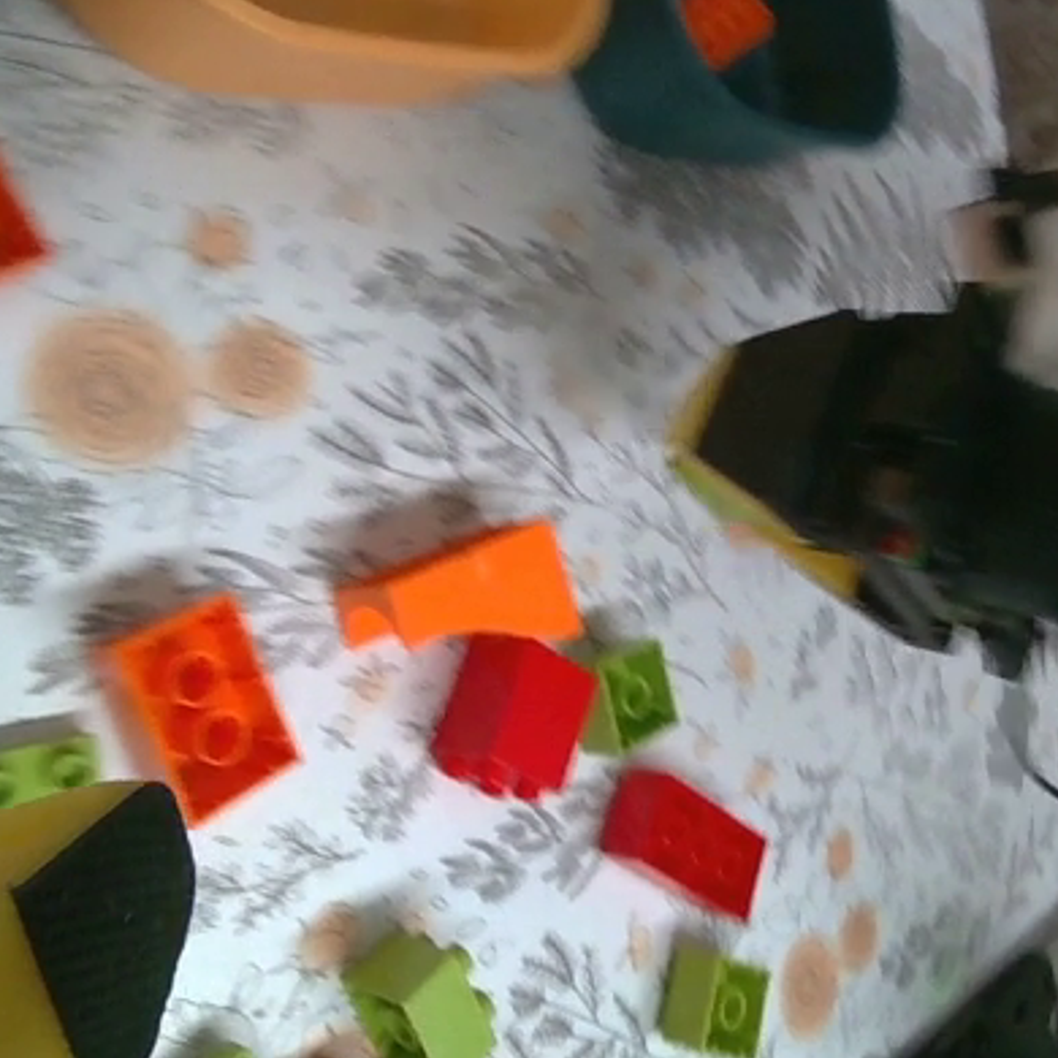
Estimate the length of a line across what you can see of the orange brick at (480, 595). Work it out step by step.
True size ≈ 7.0 cm
Edge pixels: (340, 626), (568, 577)
Apparent size = sqrt((568 - 340)^2 + (626 - 577)^2) = 233 px
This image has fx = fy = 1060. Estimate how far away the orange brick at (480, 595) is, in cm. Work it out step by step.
Distance = focal length * true size / apparent size = 1060 * 7.0 / 233 = 31.8 cm
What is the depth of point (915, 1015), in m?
0.488
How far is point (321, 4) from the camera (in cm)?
33.1
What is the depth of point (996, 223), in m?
0.288
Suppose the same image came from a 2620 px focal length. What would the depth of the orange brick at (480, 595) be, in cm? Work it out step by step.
Distance = focal length * true size / apparent size = 2620 * 7.0 / 233 = 78.7 cm
